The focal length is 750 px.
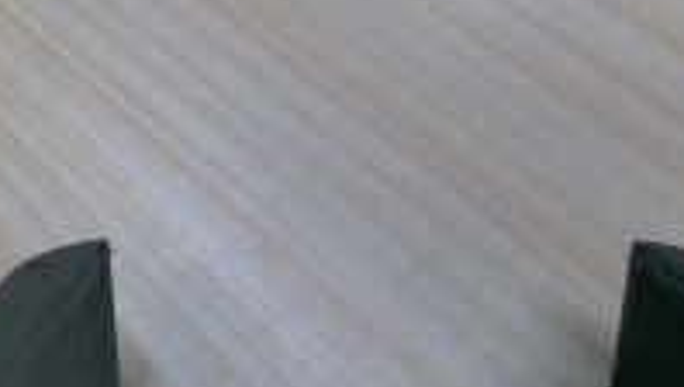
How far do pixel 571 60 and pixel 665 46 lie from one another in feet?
0.060

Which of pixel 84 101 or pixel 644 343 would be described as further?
pixel 84 101

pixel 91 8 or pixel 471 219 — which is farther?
pixel 91 8

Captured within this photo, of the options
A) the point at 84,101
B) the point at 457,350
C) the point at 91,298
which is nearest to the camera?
the point at 91,298

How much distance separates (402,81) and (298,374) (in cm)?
5.8

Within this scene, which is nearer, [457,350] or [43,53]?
[457,350]

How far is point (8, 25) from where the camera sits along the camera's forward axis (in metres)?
0.140

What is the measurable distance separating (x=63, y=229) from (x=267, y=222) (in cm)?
3.2

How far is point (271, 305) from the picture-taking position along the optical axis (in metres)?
0.111

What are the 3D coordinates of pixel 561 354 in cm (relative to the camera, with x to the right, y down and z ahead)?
(3.2, 2.3, 10.9)

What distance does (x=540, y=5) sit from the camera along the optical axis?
14.9cm

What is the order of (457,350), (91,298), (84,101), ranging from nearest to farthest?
(91,298) → (457,350) → (84,101)

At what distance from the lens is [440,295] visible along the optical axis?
113 millimetres

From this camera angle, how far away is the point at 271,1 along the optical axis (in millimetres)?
146

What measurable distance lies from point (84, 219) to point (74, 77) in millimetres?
30

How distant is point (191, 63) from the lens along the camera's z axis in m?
0.136

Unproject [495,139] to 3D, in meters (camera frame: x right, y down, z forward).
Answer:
(0.026, -0.009, 0.130)

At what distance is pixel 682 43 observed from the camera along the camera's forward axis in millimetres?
144

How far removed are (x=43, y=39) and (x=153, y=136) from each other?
0.105ft

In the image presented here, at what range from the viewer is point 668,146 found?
131mm

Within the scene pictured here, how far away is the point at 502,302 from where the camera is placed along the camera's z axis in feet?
0.371

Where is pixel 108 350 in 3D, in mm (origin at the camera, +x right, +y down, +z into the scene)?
(-30, 20, 93)

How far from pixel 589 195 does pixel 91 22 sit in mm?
94
